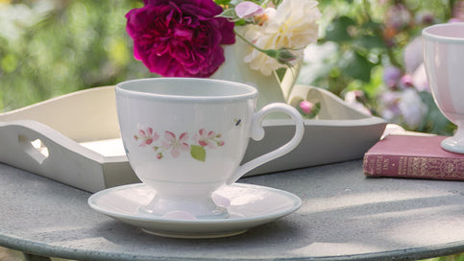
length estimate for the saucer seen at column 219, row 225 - 161 mm
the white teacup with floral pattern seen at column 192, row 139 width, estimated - 135 mm
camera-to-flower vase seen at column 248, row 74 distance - 1292 mm
